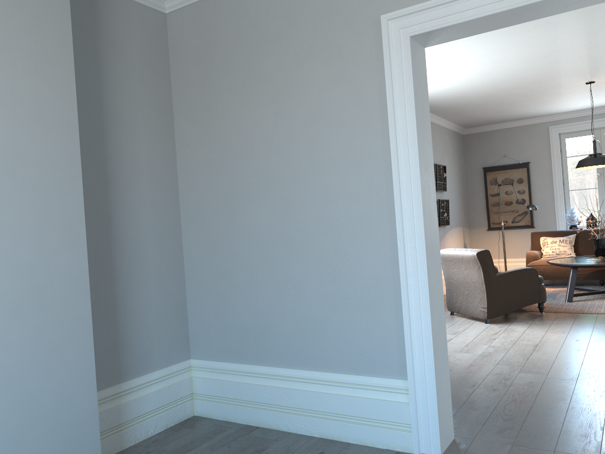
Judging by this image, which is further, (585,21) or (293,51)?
(585,21)

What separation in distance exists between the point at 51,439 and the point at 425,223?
6.56 ft

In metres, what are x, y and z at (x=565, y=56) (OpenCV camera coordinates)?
(2.72, -1.73, 5.43)

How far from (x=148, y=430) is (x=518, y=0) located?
9.79 feet

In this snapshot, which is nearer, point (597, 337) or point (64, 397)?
point (64, 397)

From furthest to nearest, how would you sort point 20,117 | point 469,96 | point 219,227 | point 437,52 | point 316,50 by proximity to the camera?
point 469,96 > point 437,52 > point 219,227 > point 316,50 > point 20,117

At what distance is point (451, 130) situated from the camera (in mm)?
8951

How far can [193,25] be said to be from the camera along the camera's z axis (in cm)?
336

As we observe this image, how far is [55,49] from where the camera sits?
2480 mm

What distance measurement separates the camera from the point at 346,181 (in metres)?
2.81

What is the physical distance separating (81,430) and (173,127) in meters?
1.91

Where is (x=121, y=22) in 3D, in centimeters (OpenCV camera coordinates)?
(-110, -122, 317)

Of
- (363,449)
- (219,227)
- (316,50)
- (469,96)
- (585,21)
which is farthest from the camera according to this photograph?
(469,96)

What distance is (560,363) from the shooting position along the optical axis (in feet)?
13.0

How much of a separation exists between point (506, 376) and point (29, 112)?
341 cm

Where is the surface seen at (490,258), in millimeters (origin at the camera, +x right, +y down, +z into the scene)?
(1998, 373, 5579)

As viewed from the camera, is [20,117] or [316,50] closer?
[20,117]

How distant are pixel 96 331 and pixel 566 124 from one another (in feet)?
27.2

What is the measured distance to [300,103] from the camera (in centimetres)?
295

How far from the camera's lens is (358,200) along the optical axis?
2778 mm

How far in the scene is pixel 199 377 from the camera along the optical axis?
3.38 m

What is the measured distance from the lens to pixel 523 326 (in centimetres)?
533

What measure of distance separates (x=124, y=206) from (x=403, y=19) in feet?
6.13
